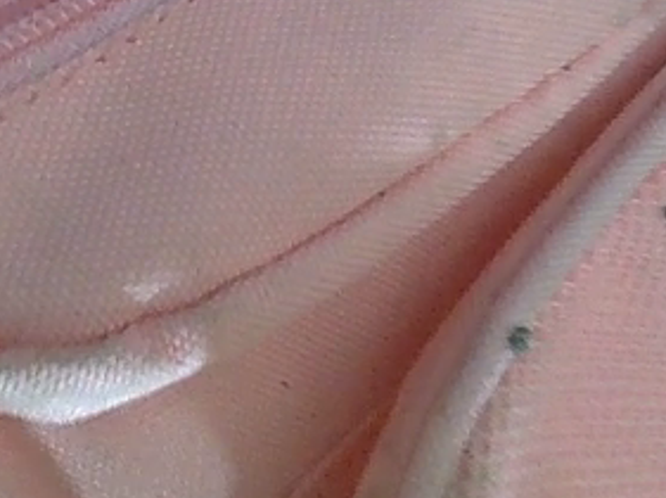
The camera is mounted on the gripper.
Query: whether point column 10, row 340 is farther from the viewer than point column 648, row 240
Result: no
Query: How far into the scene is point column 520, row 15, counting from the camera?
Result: about 112 mm
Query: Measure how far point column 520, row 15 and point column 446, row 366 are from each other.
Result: about 42 mm
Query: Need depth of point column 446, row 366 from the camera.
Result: about 101 mm
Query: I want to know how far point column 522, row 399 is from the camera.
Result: about 100 mm
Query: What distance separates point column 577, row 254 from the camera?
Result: about 110 mm
